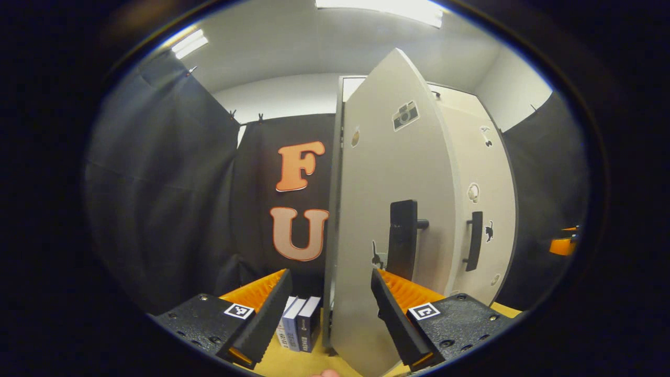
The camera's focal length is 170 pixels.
[INFO] pixel <285, 138> depth from viewpoint: 95.0 centimeters
[INFO] pixel <327, 193> distance from lens: 84.5 centimeters
[INFO] pixel <319, 117> observed depth: 96.0 centimeters
[INFO] less depth (pixel <327, 115> vs pixel <317, 232>): Pixel <317, 232>
